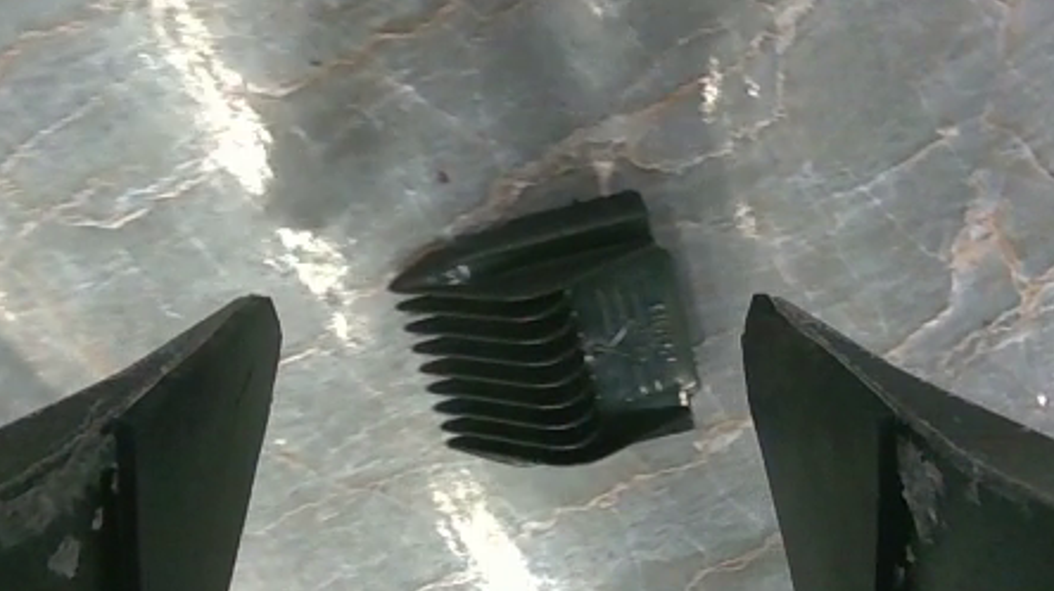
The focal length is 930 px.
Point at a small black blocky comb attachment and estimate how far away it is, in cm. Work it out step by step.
Pixel: (544, 316)
Edges: (433, 380), (676, 299)
Span in pixels = √((676 − 433)² + (380 − 299)²) = 256 px
Physical span ≈ 5.0 cm
Depth = focal length × physical span / span in pixels = 930 × 5.0 / 256 = 18.2 cm
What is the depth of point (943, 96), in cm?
16.3
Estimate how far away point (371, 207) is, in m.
0.167
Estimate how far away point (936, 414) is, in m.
0.095
